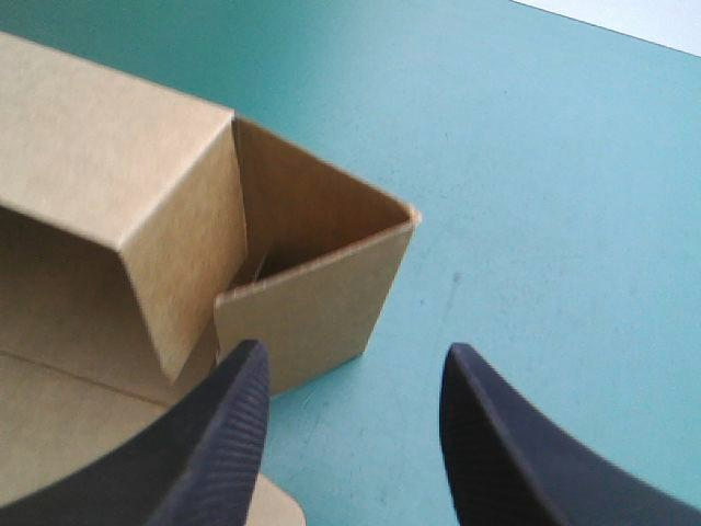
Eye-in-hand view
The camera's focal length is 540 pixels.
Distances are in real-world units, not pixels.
Q: distance the spot at (84, 265) and the spot at (486, 231)
A rough figure will do.
A: about 322 millimetres
Q: Find the distance between the spot at (72, 240) and the spot at (111, 377). A rough figure will do.
A: about 113 millimetres
Q: Which has the lower depth value, the spot at (300, 67) or the spot at (111, 377)?
A: the spot at (111, 377)
